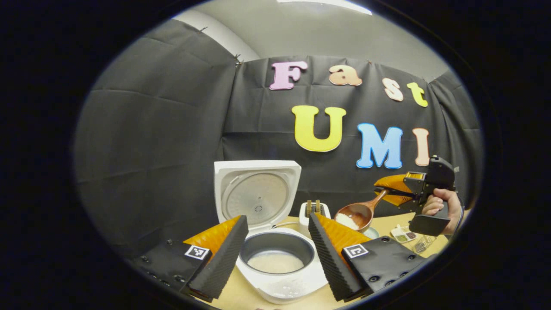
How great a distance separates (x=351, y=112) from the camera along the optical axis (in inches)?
31.06

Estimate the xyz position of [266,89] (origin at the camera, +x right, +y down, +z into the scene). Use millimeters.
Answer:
(-81, -595, 949)

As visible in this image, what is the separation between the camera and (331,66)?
0.81m

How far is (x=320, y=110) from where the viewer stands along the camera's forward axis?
85.3 centimetres

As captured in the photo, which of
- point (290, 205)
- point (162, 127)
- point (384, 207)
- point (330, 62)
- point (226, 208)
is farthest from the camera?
point (330, 62)

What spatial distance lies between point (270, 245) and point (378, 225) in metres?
0.68

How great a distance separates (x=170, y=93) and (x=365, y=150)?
1248mm

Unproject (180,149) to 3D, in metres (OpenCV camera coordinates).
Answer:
(-0.544, -0.049, 0.641)

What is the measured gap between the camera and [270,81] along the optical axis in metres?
0.94

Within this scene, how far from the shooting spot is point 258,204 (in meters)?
0.39

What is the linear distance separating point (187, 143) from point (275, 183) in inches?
24.53

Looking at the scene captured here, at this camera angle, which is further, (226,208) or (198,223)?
(198,223)

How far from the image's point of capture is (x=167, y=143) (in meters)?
0.56

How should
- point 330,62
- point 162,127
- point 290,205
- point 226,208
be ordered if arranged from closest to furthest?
point 226,208 < point 290,205 < point 162,127 < point 330,62

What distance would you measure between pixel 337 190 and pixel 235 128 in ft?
2.91

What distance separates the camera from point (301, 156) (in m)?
0.89

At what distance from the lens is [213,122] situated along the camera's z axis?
34.31 inches

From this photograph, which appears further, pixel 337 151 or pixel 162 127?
pixel 337 151

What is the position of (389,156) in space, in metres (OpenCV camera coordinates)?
(0.766, -0.009, 0.700)

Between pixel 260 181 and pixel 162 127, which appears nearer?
pixel 260 181

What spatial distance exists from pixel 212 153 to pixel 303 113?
0.70 metres

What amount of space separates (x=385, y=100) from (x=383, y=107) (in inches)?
3.07

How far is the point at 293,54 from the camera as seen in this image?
177.2 cm
